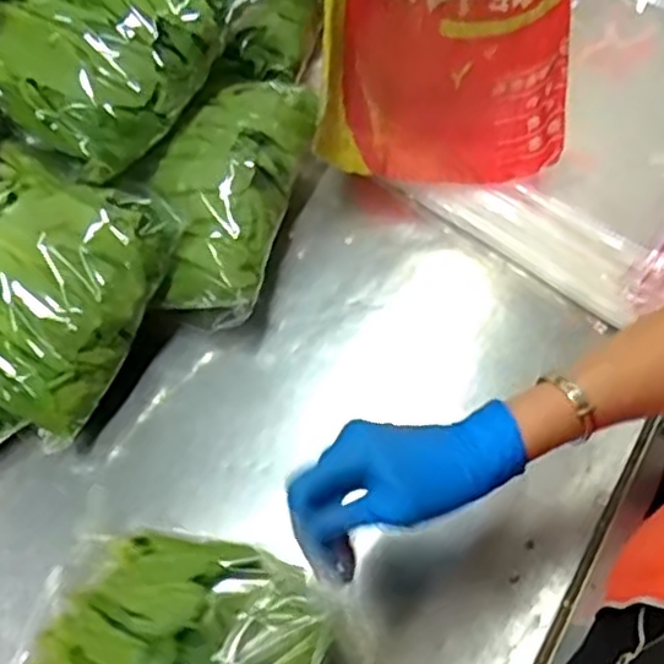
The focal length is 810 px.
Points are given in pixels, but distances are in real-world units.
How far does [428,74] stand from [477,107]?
5.5 centimetres

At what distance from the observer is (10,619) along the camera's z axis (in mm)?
585

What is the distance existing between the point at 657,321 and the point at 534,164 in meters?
0.246

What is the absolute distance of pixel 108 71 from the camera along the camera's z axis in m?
0.611

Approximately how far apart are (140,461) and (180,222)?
0.597 ft

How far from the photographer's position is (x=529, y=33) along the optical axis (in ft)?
2.386

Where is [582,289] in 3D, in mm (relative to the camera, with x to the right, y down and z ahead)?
(201, -33, 642)

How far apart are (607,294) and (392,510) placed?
0.302 meters

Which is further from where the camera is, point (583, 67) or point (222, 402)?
point (583, 67)

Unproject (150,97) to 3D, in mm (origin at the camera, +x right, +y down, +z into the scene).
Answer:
(-133, -171, 620)

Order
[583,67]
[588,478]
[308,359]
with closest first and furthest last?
[588,478]
[308,359]
[583,67]

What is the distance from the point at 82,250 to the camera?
0.590 m

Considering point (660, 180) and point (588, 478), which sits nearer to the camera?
point (588, 478)

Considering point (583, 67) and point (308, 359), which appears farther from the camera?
point (583, 67)

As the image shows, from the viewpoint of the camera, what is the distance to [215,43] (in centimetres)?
63.3

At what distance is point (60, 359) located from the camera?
0.590 meters

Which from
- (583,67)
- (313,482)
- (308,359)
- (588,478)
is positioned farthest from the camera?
(583,67)

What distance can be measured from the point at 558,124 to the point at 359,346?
241 mm

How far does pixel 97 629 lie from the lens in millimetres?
470

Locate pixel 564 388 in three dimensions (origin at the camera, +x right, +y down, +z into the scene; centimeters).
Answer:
(13.3, 3.3, 45.5)

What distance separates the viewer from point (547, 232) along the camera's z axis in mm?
667

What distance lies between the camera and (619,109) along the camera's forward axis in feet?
2.298

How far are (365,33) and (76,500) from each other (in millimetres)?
457
